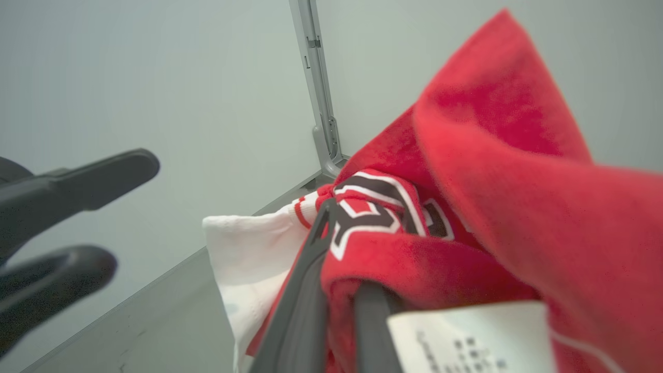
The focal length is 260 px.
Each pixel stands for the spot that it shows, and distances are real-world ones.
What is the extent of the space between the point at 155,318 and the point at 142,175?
0.777 metres

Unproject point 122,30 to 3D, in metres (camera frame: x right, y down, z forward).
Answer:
(-0.396, -0.294, 0.465)

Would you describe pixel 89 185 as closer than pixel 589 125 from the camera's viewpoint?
Yes

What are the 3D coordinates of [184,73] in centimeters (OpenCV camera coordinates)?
(-32.7, -25.1, 56.0)

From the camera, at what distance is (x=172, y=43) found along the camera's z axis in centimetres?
52.7

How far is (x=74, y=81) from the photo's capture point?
1.456ft

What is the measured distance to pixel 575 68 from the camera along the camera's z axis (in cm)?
44.8

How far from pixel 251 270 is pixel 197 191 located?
618mm

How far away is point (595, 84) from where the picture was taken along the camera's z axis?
43.9cm

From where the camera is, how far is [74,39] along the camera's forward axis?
0.424 meters

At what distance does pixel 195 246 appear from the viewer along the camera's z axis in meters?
0.724

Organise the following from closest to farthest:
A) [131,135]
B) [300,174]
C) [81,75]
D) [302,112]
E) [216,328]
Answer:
[81,75]
[131,135]
[216,328]
[302,112]
[300,174]

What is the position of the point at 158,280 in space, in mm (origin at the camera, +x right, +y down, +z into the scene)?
(-476, 261, 691)

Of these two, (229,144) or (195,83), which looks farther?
(229,144)

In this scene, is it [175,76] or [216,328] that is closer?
[175,76]

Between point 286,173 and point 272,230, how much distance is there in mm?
727

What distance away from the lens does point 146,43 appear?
49.8 cm

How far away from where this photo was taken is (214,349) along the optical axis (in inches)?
22.77

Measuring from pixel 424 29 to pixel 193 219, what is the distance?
30.07 inches

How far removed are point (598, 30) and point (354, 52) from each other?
0.540 meters

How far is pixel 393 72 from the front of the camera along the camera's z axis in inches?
27.81

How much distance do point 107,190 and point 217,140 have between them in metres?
0.611

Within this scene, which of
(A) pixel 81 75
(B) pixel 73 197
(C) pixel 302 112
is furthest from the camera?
(C) pixel 302 112
